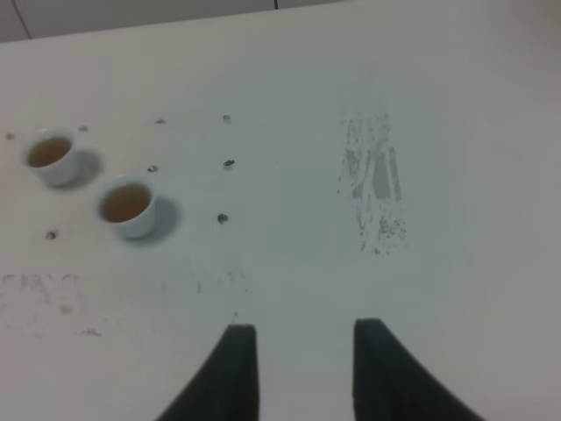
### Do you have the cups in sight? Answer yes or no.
yes

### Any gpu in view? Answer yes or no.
no

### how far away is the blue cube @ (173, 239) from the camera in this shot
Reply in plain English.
I don't see any blue cube in this image.

